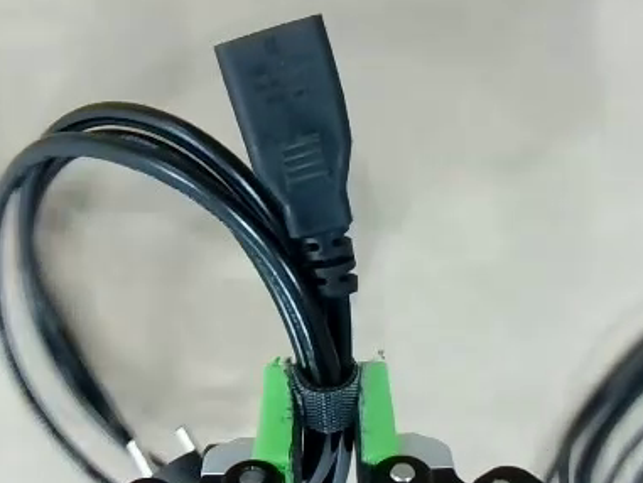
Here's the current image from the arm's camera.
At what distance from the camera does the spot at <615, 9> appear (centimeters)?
17.5 cm.
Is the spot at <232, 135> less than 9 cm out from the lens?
No.
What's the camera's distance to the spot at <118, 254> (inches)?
8.5 in.
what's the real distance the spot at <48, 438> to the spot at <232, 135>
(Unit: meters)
0.167 m.
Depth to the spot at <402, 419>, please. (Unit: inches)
9.3 in.
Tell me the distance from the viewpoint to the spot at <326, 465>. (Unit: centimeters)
14.9 cm.
